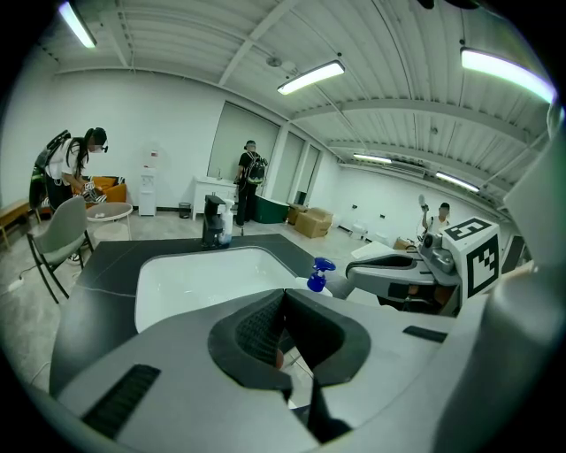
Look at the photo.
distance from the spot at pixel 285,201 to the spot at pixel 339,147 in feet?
8.5 ft

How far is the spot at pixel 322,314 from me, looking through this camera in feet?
0.2 ft

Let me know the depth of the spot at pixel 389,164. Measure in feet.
11.9 ft

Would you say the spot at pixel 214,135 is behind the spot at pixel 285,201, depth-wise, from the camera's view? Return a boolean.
False

